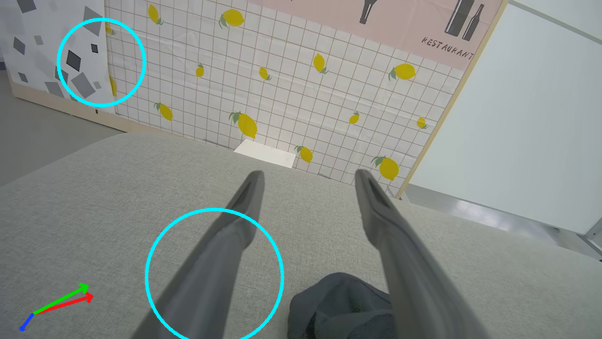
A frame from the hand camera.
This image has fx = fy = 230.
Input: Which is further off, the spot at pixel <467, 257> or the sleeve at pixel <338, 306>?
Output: spot at pixel <467, 257>
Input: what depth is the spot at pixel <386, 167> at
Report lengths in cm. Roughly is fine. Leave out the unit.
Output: 88
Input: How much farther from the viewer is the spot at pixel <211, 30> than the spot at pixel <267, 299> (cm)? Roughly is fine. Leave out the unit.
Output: 53
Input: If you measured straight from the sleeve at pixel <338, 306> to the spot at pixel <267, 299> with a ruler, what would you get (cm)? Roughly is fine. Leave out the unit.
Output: 7
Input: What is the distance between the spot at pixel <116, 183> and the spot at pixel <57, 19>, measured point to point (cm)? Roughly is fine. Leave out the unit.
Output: 96
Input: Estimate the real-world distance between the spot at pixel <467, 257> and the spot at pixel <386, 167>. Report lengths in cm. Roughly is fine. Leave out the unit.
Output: 58
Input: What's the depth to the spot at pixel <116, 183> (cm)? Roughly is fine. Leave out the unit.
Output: 28
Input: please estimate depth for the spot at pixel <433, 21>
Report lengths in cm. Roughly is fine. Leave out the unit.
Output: 65
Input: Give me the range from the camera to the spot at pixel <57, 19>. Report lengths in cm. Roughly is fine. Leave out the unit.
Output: 77
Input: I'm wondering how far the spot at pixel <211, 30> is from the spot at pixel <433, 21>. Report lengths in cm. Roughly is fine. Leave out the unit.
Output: 68
